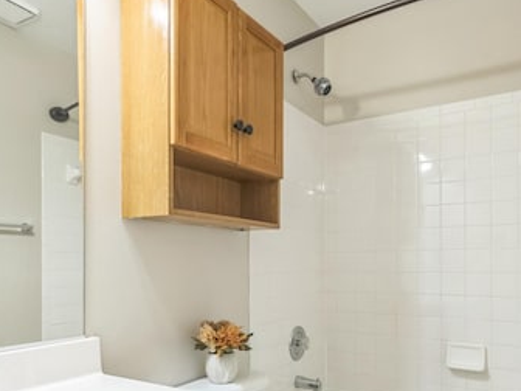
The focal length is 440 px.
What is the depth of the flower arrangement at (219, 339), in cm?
158.4
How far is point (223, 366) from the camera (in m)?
1.58
